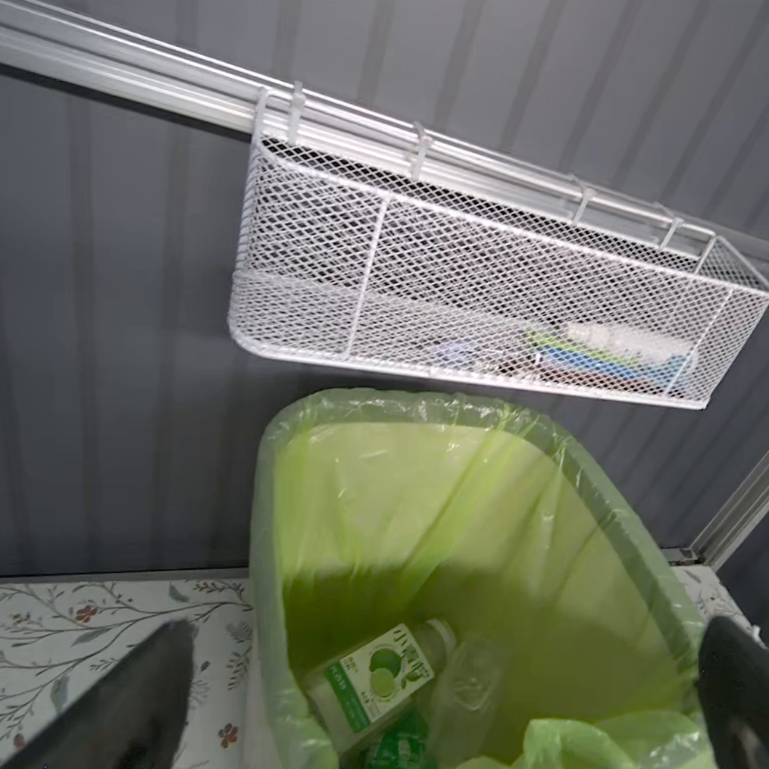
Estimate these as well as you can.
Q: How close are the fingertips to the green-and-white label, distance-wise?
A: 38 cm
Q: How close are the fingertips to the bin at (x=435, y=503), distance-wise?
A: 36 cm
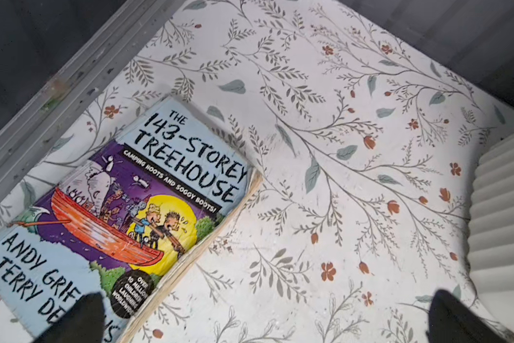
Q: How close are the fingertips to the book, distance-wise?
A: 22 cm
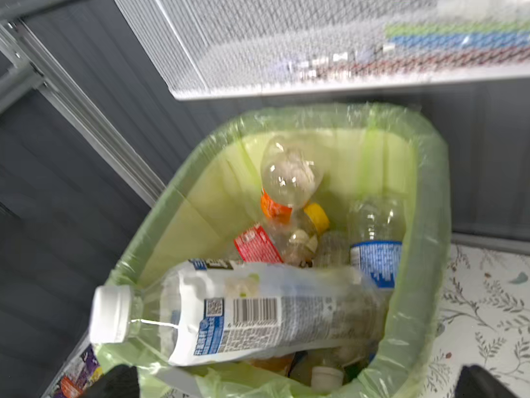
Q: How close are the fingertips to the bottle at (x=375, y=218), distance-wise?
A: 27 cm
